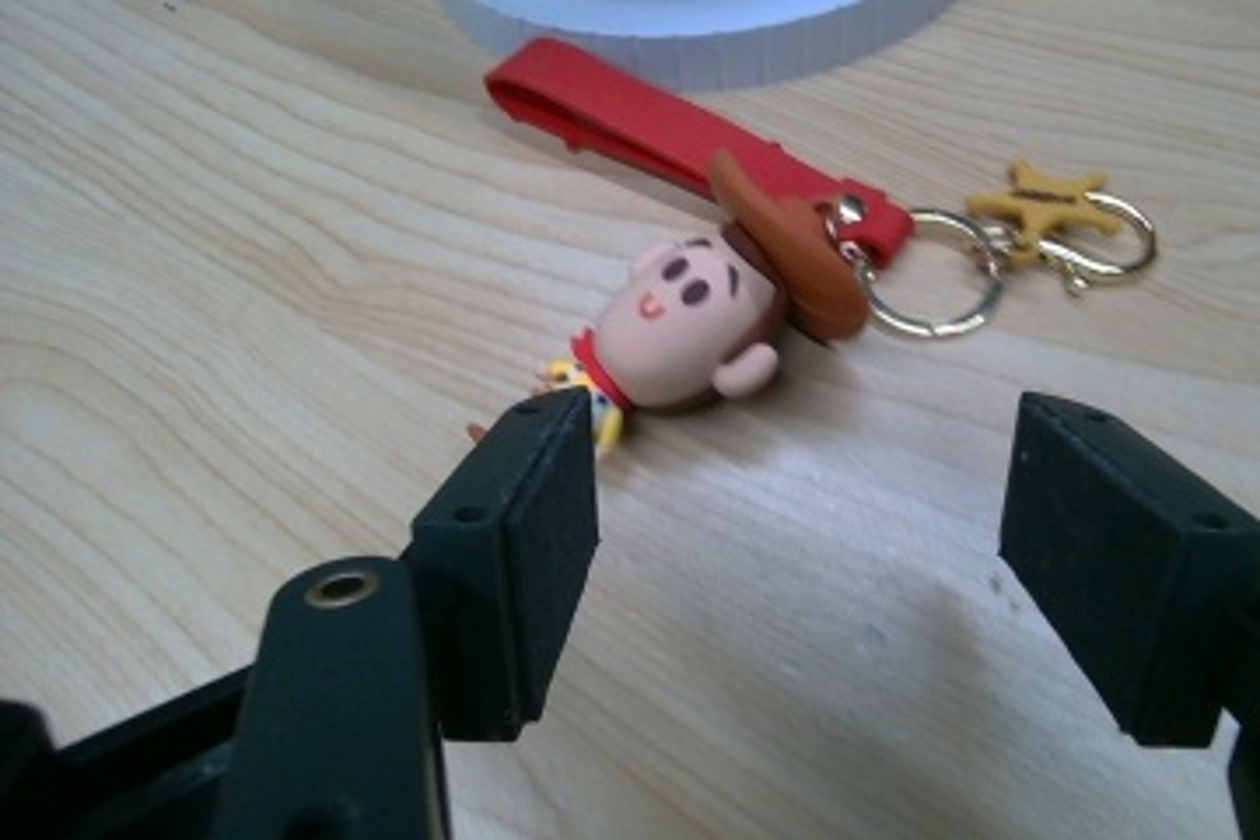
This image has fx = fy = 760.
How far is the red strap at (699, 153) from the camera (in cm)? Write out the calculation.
Physical span ~ 1.8 cm
Edge pixels: (683, 188), (718, 115)
Span in pixels = sqrt((718 - 683)**2 + (188 - 115)**2) = 81 px
Distance from the camera = focal length * physical span / span in pixels = 760 * 1.8 / 81 = 16.9 cm
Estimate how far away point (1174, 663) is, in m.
0.07
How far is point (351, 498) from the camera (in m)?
0.14
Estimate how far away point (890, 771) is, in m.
0.11
